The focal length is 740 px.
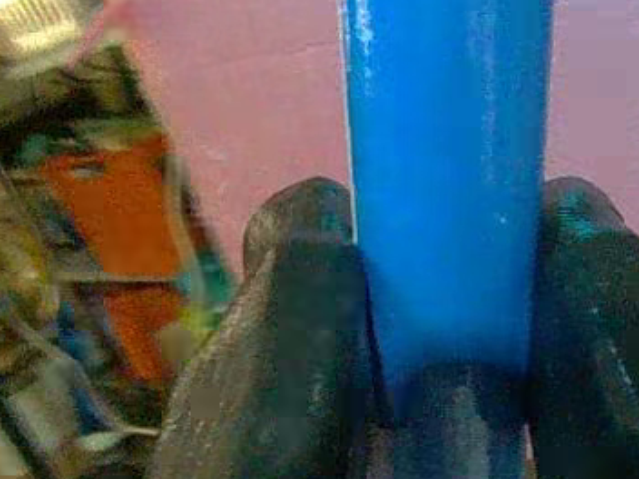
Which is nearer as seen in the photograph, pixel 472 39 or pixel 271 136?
pixel 472 39

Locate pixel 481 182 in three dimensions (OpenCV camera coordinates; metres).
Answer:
(0.015, -0.006, 0.067)

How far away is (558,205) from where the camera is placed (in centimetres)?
7.9

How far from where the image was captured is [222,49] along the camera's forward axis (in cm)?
46.4

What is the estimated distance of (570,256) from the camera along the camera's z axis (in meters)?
0.07

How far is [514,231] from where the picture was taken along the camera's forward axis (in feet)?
0.23

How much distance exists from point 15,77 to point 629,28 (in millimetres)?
923

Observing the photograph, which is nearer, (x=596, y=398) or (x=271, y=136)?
(x=596, y=398)

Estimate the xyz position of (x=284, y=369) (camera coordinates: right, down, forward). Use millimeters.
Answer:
(-3, 11, 62)

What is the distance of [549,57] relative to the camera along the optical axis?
0.220ft

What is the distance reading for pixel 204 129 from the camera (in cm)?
51.6

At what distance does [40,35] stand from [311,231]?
98.2cm

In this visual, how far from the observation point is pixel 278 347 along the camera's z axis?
64 millimetres

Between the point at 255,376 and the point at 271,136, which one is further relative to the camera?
the point at 271,136

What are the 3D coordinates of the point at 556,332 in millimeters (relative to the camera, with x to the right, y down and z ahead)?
(24, 9, 71)

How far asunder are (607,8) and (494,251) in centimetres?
27.5

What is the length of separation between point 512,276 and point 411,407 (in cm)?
1.9

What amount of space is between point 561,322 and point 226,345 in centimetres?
3.2

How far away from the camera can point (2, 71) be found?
103.5 centimetres

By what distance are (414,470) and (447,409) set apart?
12 millimetres

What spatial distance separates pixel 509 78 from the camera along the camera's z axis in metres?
0.06
